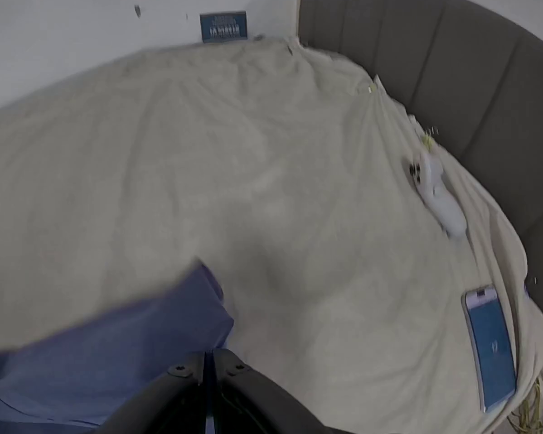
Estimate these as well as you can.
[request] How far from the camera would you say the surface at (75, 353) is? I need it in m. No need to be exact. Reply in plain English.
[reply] The camera sees the surface at (75, 353) at a depth of 0.17 m.
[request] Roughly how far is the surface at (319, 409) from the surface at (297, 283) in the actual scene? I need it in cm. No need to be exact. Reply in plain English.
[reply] Going straight from the surface at (319, 409) to the surface at (297, 283) covers 12 cm.
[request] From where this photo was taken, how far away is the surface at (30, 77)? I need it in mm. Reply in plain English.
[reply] The distance between the lens and the surface at (30, 77) is 602 mm.
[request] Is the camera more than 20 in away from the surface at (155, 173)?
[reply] no
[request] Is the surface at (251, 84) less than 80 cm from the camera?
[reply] yes
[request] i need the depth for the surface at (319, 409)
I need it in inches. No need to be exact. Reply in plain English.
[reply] Seen from the camera, the surface at (319, 409) lies at a depth of 7 in.
